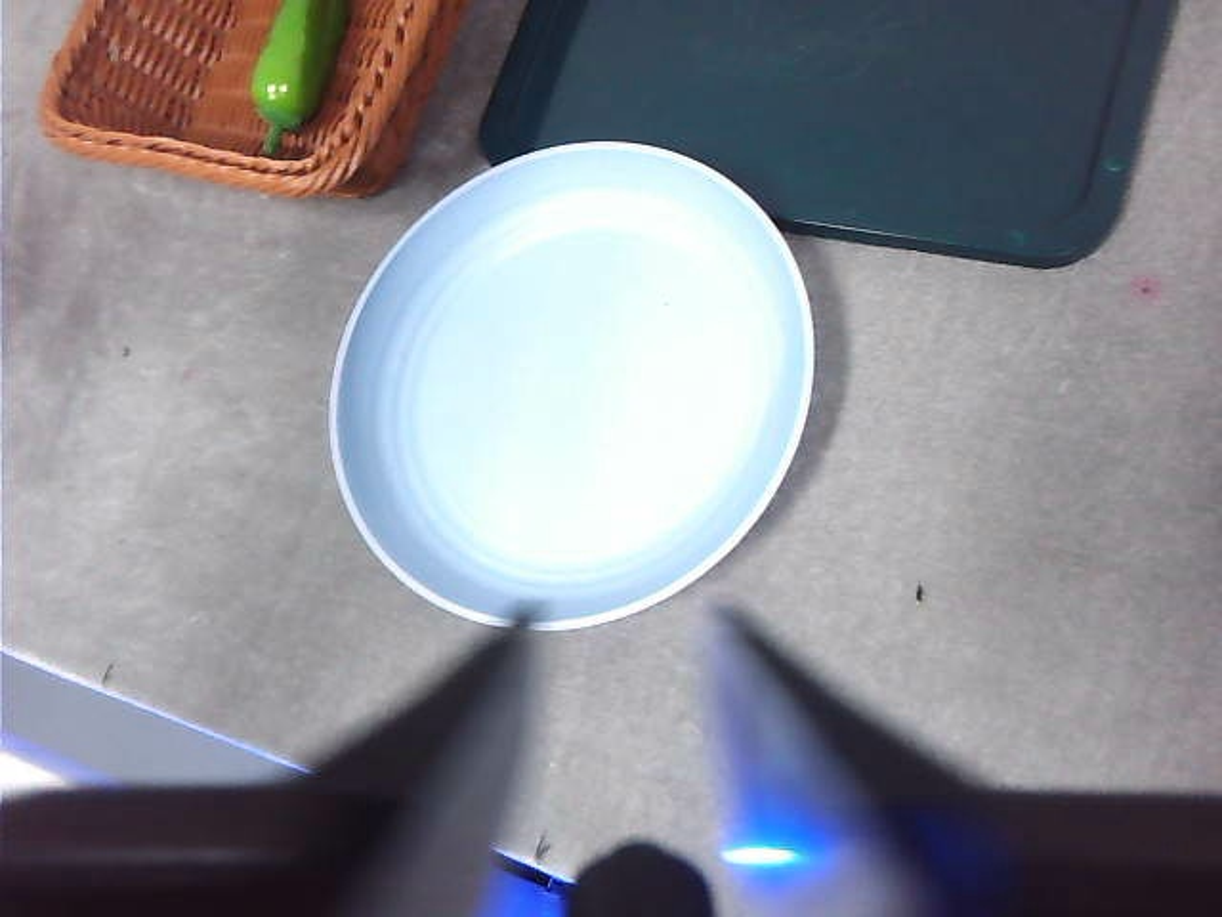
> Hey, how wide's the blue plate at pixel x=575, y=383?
approximately 20.3 cm
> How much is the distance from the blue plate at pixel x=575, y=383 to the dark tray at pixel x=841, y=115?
approximately 15.4 cm
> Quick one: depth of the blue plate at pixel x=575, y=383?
approximately 36.0 cm
